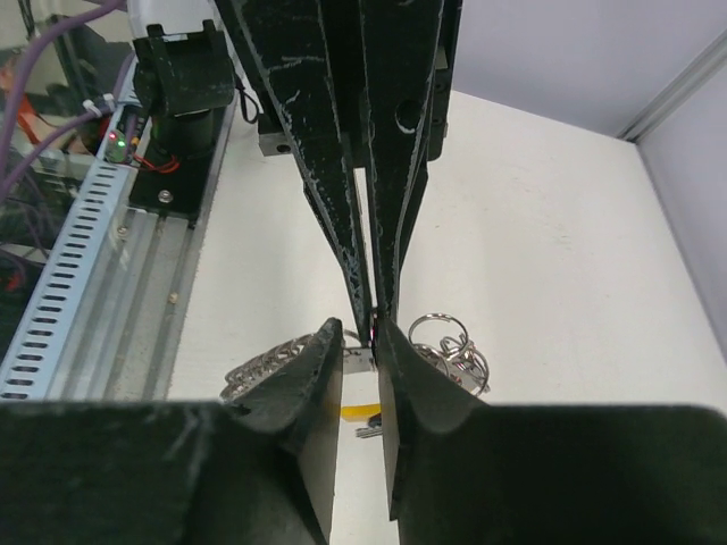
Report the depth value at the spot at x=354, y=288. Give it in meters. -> about 0.15 meters
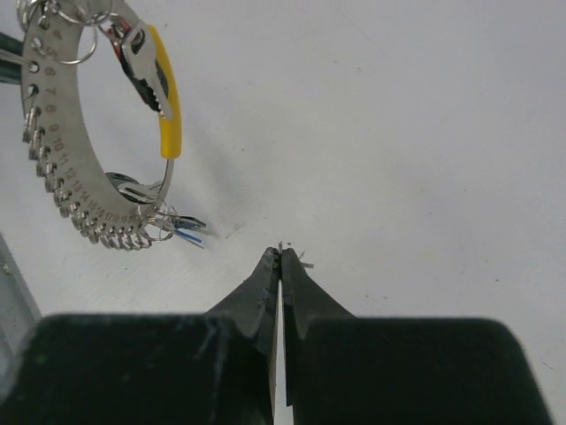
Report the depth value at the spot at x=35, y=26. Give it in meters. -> about 0.13 meters
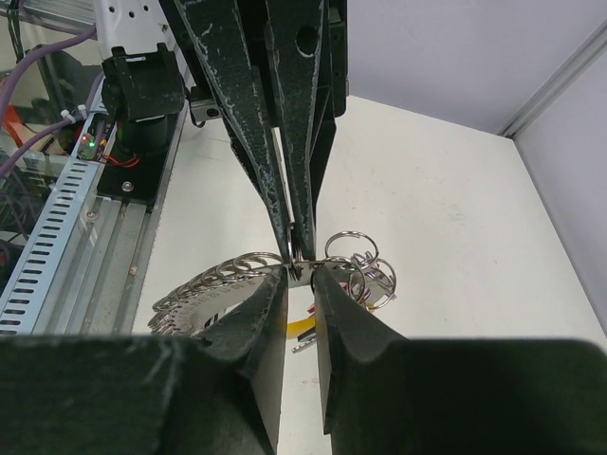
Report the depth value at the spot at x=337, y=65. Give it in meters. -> about 0.16 meters
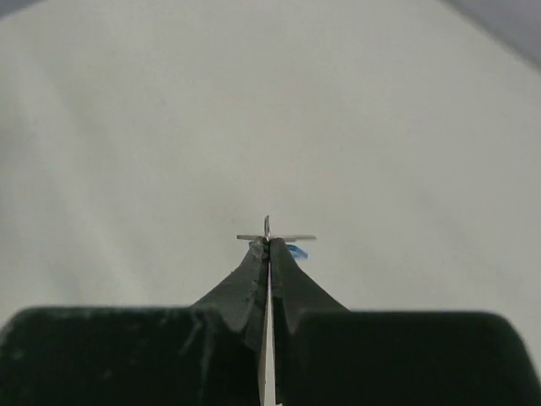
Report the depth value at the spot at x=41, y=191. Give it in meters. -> about 0.42 meters
